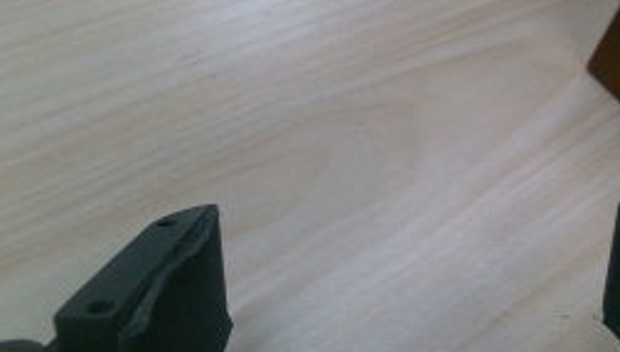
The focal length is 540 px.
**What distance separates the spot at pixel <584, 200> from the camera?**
13.6 cm

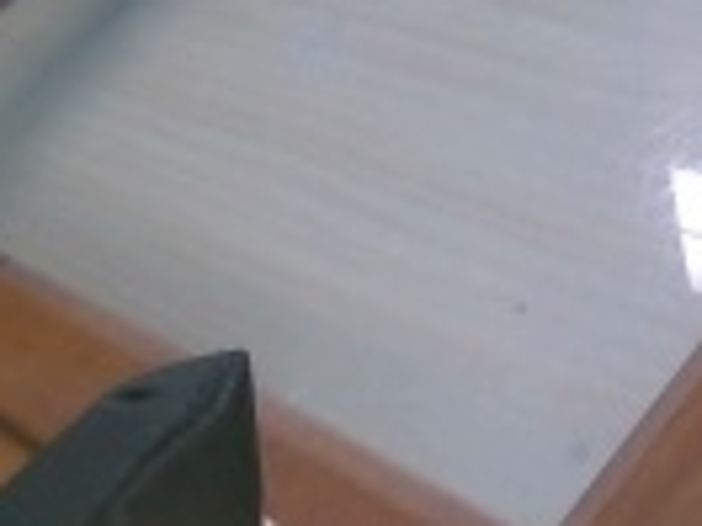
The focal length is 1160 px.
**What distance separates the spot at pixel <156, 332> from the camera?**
24.6 cm

